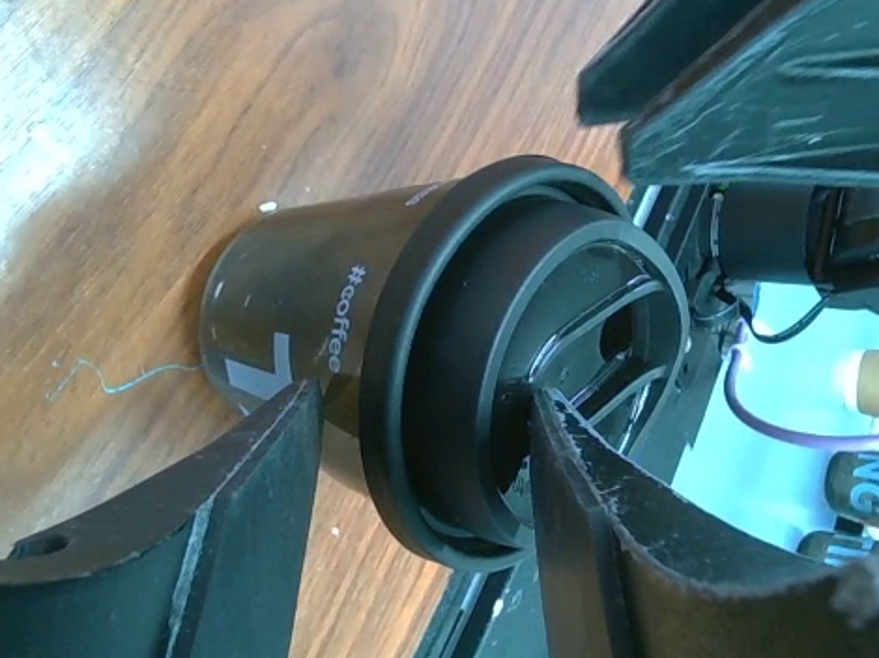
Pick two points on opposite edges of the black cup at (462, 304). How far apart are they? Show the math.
Physical size ~ 8.1 cm
Endpoints: (330, 468), (575, 167)
Size in the image = sqrt((575 - 330)**2 + (468 - 167)**2) = 388 px
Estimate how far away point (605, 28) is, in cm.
35.3
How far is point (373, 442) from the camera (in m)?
0.131
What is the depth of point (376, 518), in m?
0.262
